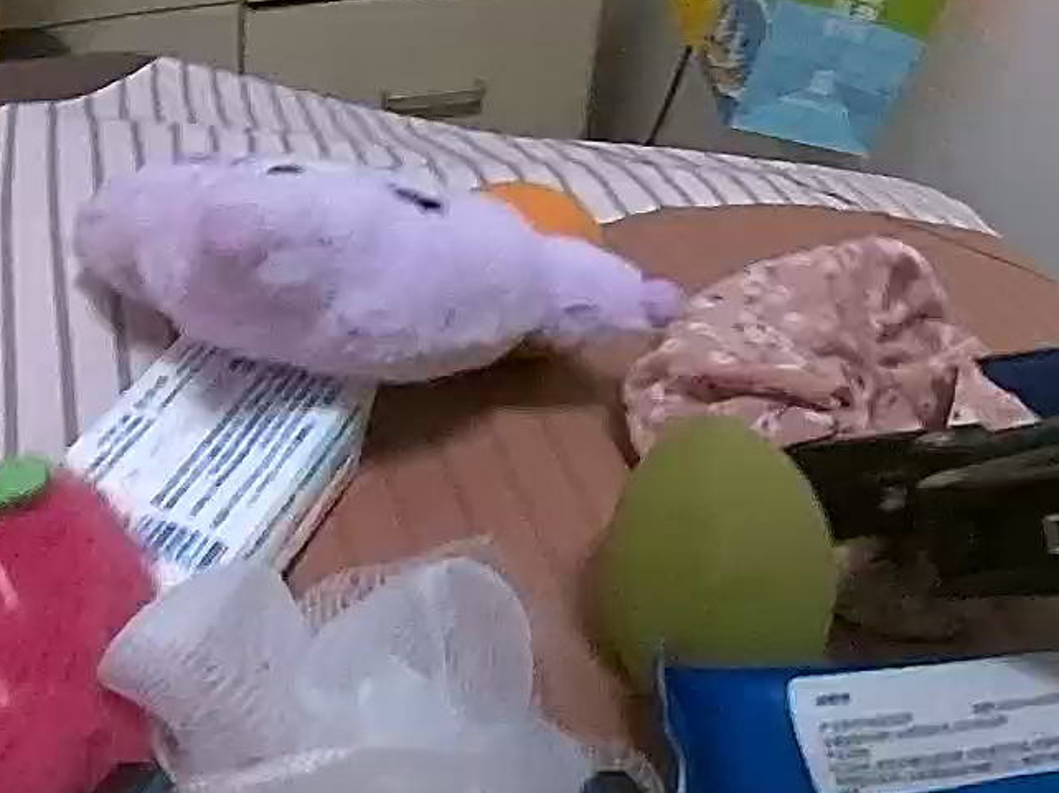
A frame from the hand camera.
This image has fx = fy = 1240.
(1) If you read the photo like a line of Hebrew text, does the purple plush come before or after the middle?
Solution: After.
(2) Cropping away the half of the image with the purple plush, which half would be kept, left or right?
Solution: Right.
